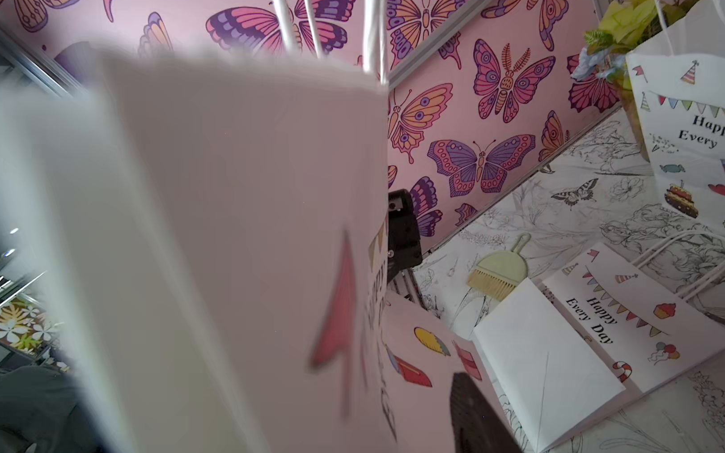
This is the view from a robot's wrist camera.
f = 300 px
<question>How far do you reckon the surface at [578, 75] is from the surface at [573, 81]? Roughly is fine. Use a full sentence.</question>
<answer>The distance separating the surface at [578, 75] and the surface at [573, 81] is roughly 28 centimetres.</answer>
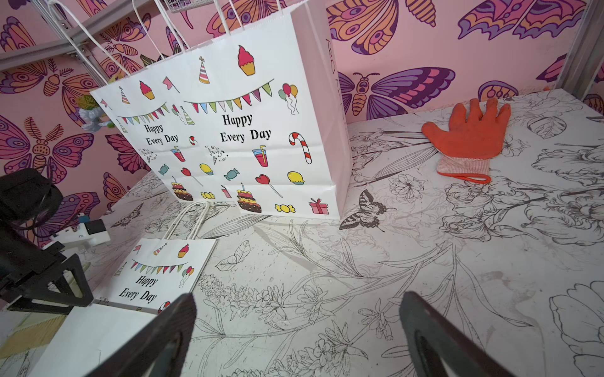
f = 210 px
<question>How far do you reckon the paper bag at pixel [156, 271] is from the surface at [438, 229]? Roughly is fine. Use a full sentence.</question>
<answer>The distance separating the paper bag at pixel [156, 271] and the surface at [438, 229] is roughly 47 centimetres.</answer>
